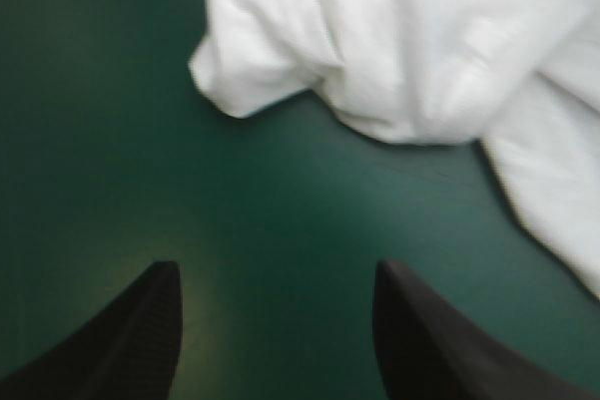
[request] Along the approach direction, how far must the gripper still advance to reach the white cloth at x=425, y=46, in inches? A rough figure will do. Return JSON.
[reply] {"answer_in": 8}
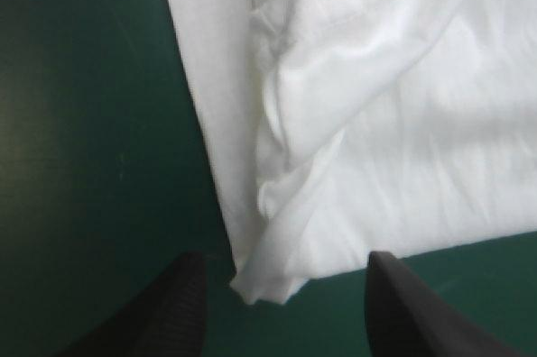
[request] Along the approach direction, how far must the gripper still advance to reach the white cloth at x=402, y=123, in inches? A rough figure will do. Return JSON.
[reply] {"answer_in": 3}
